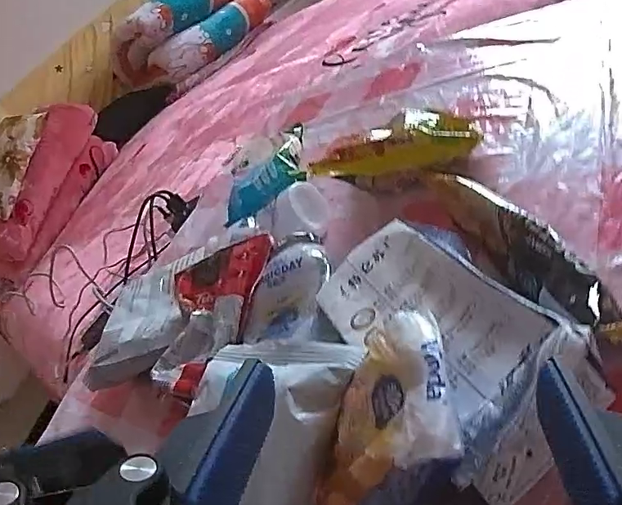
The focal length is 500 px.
Estimate, in the real 3D scene, the distance from the yellow snack bag at column 382, row 419 to pixel column 483, row 396. Write "N/A" for anything that's not in the picture.
3.0 centimeters
Is pixel column 494, row 27 nearer to the camera than pixel column 339, row 274, or the other way round?
pixel column 339, row 274
The white printed pack at column 454, row 304 — depth? Write "N/A" for anything that's not in the picture.
17.0 centimeters
